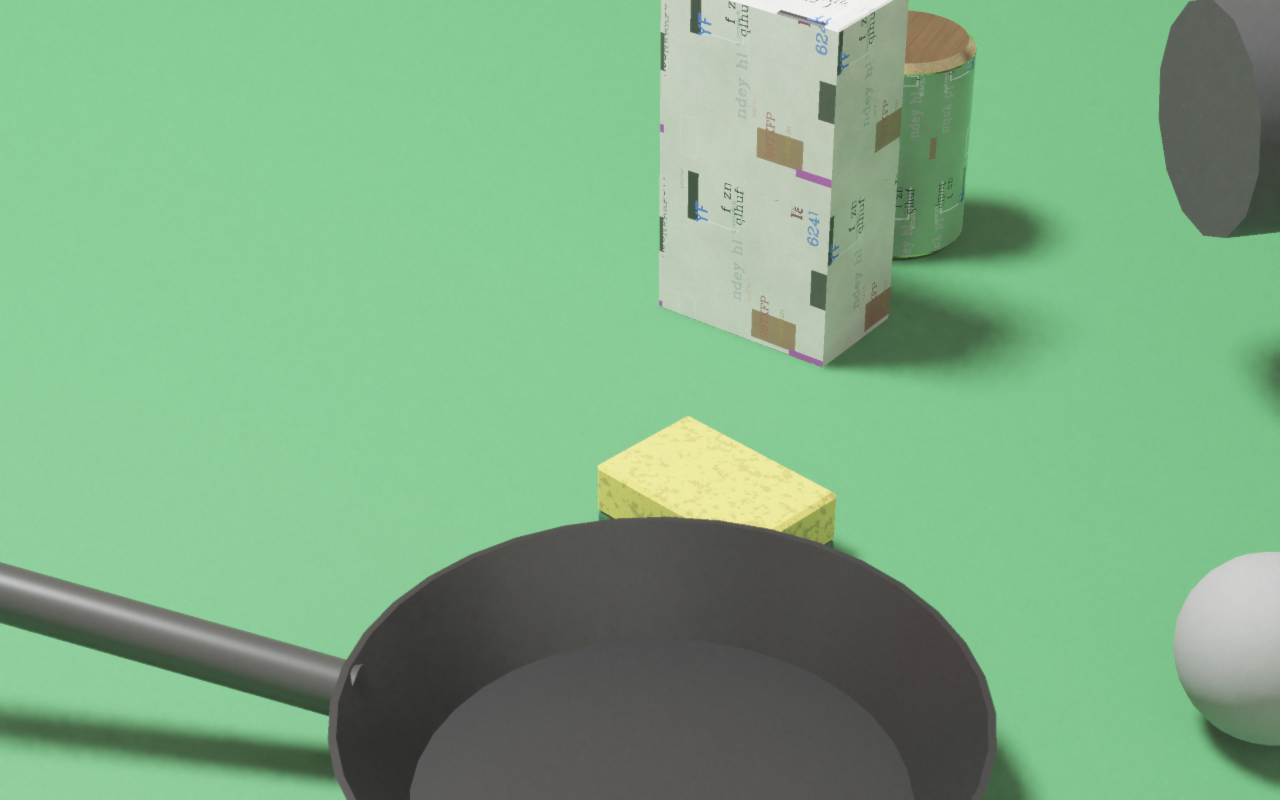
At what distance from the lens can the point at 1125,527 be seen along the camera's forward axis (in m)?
1.056

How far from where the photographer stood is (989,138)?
1.376 m

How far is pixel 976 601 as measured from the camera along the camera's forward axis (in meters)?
1.011

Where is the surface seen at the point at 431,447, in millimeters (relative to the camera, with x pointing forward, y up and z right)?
(1108, -21, -94)

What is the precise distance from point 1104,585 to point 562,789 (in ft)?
0.849

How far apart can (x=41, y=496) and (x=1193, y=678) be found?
1.639 feet

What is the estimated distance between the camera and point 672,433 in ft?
3.484

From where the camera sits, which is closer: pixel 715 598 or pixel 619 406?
pixel 715 598

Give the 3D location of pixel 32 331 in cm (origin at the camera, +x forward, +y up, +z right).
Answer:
(119.5, 3.3, -29.6)

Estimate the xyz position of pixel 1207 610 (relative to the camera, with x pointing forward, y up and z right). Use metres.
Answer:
(0.909, -0.078, 0.211)

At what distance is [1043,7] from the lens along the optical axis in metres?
1.533

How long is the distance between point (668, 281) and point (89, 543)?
0.319 meters

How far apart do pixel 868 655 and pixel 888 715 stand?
2.6 cm

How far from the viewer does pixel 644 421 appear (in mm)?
1127

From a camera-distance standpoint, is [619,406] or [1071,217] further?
[1071,217]

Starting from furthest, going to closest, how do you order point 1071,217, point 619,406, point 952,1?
point 952,1 → point 1071,217 → point 619,406

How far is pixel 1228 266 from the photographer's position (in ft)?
4.106

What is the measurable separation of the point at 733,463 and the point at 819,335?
0.137m

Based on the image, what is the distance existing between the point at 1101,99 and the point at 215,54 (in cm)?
52.6

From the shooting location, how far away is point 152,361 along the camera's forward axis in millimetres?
1171

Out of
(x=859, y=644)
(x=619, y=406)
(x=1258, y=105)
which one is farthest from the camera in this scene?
(x=619, y=406)

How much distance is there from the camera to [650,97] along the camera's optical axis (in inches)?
55.95

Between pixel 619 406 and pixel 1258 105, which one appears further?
pixel 619 406
